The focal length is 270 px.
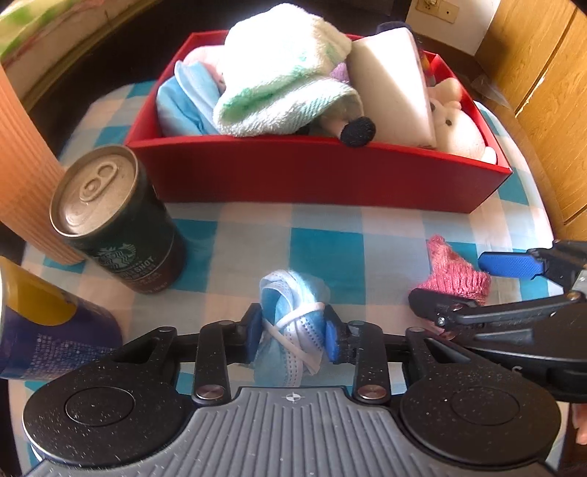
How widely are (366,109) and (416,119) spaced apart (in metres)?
0.041

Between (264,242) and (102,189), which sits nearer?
(102,189)

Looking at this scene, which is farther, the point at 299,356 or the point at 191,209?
the point at 191,209

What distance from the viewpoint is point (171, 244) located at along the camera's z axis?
15.1 cm

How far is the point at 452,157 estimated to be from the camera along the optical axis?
154 mm

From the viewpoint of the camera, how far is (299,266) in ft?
0.627

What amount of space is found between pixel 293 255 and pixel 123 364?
14.3cm

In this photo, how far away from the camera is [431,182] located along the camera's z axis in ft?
0.590

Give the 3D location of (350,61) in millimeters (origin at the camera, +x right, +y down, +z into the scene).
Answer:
(47, -150, 179)

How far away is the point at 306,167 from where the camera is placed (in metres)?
0.169

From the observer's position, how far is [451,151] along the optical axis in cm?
17.7

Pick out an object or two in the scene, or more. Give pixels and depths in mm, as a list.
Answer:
- can [117,219]: 98 mm
- mask [290,326]: 124 mm

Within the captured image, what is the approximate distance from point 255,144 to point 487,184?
179mm

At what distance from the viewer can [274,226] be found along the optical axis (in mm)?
202

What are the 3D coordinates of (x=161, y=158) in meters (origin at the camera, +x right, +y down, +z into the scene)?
(-0.083, -0.058, 0.154)

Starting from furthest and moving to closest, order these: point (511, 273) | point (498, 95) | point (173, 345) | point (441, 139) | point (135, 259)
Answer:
point (498, 95), point (441, 139), point (511, 273), point (135, 259), point (173, 345)

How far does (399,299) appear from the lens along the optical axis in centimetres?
18.6

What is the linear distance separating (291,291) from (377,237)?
0.102 meters
